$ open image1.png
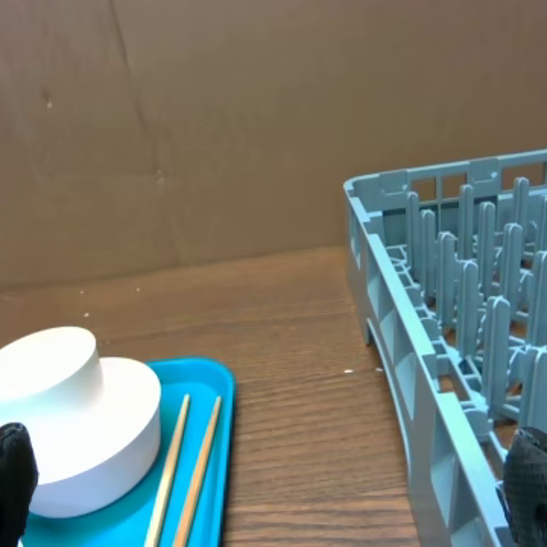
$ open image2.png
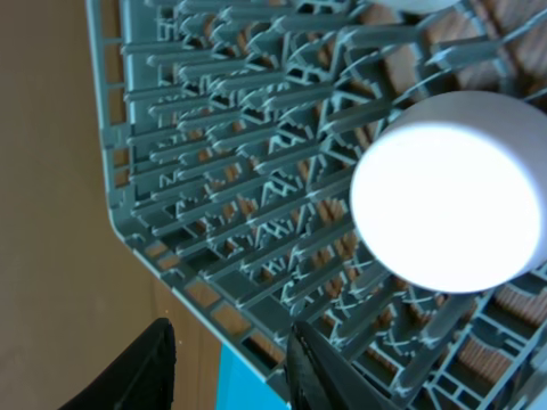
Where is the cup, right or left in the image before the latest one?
Left.
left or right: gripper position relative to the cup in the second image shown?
Left.
